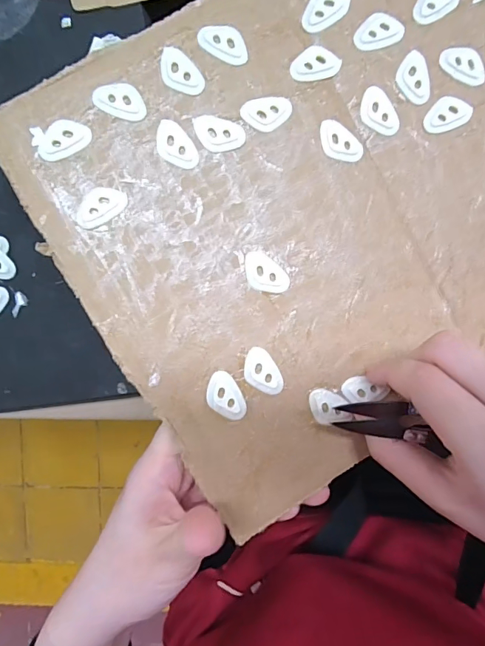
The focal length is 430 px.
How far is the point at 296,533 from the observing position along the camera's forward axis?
357mm

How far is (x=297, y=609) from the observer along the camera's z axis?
0.826ft

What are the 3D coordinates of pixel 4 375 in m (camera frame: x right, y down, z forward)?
(-0.144, 0.032, 0.262)

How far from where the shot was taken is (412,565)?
0.33 m

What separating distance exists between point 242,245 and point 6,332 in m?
0.15

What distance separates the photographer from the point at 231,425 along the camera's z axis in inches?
8.73

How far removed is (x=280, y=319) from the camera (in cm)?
22.5

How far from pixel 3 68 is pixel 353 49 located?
0.20m

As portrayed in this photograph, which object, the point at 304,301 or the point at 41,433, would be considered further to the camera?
the point at 41,433

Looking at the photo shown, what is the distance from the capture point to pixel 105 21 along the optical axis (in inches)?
9.60

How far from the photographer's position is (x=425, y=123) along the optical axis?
22.8cm

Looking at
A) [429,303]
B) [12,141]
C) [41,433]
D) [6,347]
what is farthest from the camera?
[41,433]

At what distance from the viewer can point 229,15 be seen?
0.711ft

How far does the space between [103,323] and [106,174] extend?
7.3 centimetres

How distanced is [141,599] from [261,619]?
8.9cm

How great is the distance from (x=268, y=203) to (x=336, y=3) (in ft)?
0.35

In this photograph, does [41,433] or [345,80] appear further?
[41,433]

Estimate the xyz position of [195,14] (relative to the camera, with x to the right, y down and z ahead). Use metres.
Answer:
(-0.023, -0.153, 0.214)

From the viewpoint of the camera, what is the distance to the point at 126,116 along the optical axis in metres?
0.21

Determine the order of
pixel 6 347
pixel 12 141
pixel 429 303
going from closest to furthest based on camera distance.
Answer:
pixel 12 141 → pixel 429 303 → pixel 6 347

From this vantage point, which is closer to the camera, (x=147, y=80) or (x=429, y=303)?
(x=147, y=80)

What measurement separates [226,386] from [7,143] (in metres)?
0.16

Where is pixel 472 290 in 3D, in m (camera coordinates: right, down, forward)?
(0.125, -0.018, 0.236)
